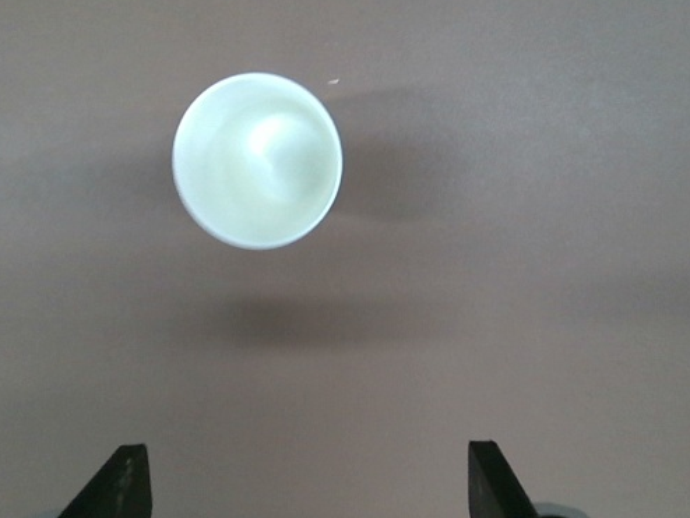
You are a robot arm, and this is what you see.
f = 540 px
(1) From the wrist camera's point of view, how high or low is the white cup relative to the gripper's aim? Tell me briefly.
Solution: Should be 96mm up.
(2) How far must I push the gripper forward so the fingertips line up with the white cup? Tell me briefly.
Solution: The white cup: 169mm.
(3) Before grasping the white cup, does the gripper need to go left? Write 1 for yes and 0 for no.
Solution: 1
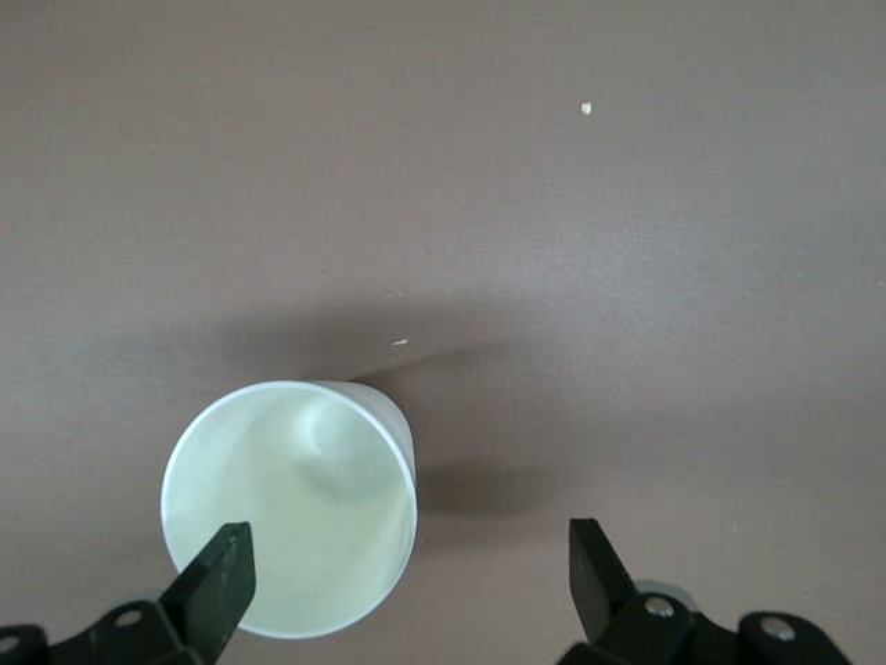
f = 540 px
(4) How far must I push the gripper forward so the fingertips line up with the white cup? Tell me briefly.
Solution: The white cup: 74mm.
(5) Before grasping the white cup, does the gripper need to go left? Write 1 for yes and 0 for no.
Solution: 1
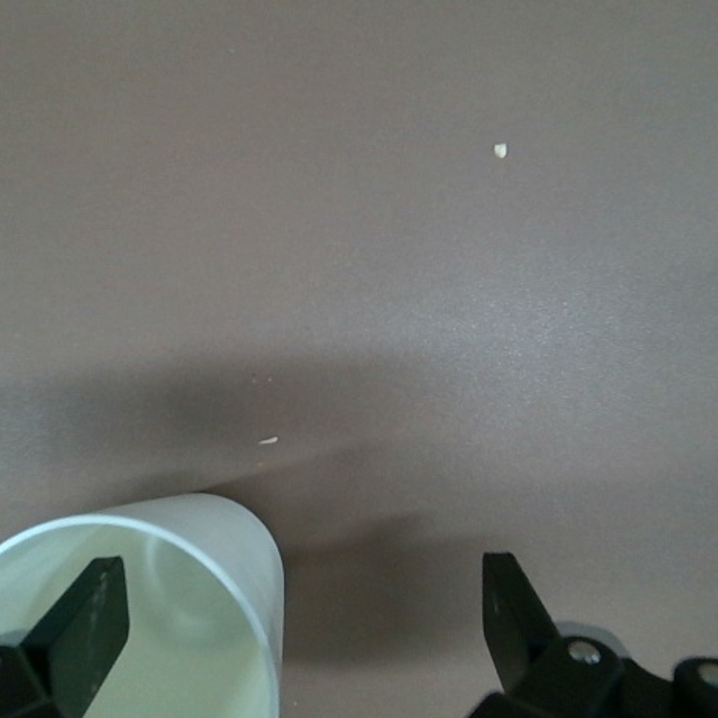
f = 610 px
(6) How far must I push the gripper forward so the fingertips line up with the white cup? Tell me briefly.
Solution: The white cup: 34mm.
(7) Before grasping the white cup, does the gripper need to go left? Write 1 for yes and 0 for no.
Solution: 1
